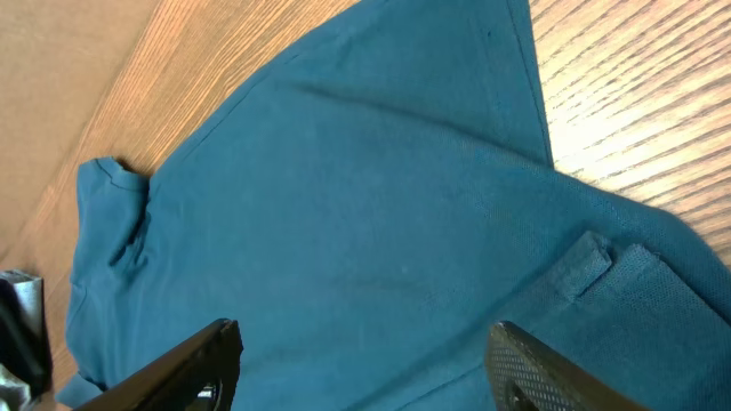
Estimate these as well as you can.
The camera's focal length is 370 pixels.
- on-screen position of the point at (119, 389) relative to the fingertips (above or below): below
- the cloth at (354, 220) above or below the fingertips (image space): above
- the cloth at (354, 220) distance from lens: 26.5 cm
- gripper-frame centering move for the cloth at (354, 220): 0.6 cm to the left, 5.0 cm down
